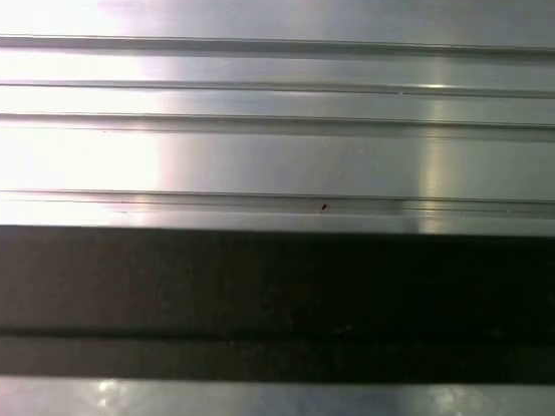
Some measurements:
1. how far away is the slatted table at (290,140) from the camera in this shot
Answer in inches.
Around 8.1 inches
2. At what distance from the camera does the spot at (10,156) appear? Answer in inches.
Around 8.2 inches
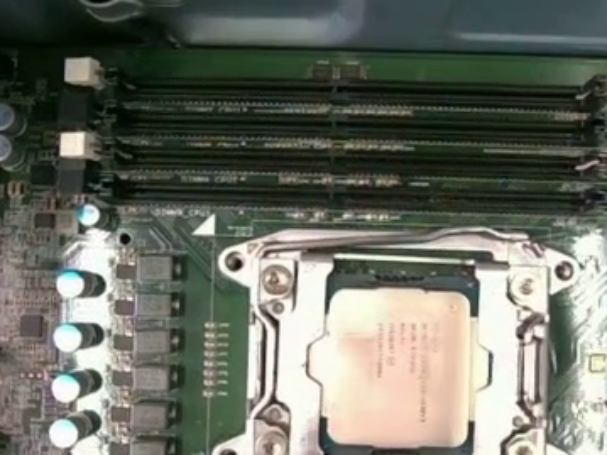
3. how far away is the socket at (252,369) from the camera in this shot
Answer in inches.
Around 7.4 inches
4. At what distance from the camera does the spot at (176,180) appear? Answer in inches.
Around 7.8 inches
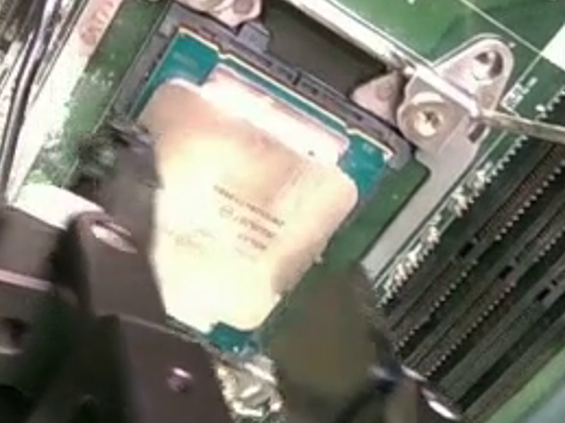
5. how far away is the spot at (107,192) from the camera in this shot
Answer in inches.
Around 5.3 inches
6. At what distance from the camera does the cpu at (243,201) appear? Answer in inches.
Around 6.4 inches
